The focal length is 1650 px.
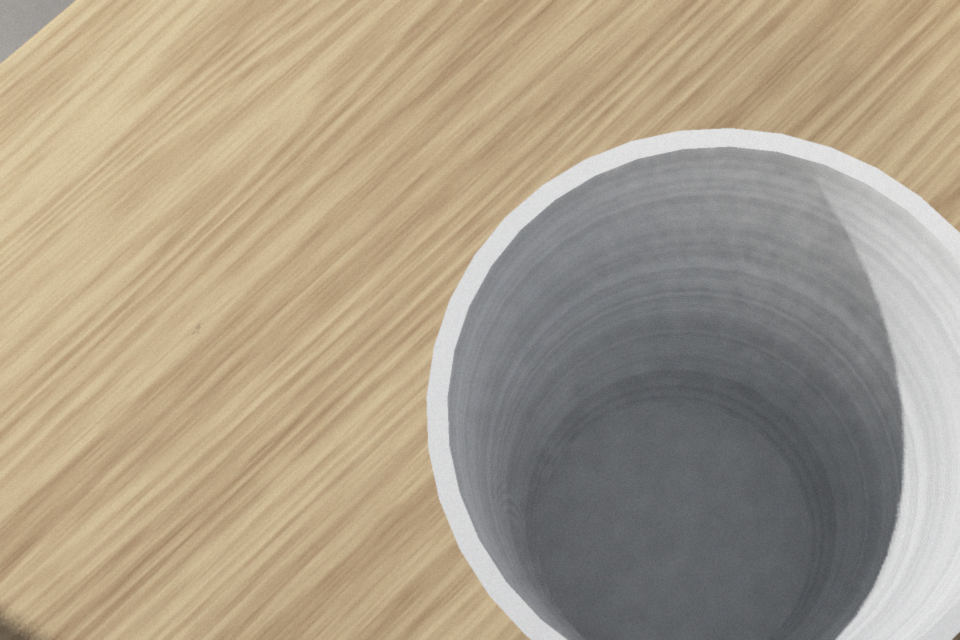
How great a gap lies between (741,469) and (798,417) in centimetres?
2.2

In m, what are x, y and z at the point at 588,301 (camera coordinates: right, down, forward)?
(0.019, -0.003, 0.285)

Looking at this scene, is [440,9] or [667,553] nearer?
[667,553]

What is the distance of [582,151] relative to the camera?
14.23 inches

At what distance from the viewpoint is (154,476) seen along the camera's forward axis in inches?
13.46

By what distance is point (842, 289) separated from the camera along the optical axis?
27.3cm

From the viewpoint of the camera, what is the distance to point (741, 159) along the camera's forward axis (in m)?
0.251

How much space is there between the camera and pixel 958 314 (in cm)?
24.8

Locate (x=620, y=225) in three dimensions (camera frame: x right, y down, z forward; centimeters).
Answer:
(2.3, -1.5, 26.5)

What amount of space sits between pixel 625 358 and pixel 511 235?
7.7 centimetres

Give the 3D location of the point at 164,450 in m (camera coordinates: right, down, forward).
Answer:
(-0.066, 0.027, 0.344)

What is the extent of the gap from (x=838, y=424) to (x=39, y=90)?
0.191m

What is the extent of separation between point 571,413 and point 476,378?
0.230 ft

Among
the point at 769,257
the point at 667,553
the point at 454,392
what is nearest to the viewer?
the point at 454,392

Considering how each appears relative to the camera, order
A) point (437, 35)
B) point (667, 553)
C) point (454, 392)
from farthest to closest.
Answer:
point (437, 35) → point (667, 553) → point (454, 392)

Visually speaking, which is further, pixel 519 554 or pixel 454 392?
pixel 519 554

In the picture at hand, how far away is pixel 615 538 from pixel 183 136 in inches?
5.12

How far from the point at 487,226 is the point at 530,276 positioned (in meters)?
0.098

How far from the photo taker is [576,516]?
0.333 meters

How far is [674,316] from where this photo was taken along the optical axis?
0.991 feet

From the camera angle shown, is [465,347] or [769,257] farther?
[769,257]

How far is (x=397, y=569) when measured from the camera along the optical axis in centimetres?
33.5

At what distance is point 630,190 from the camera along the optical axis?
256 millimetres
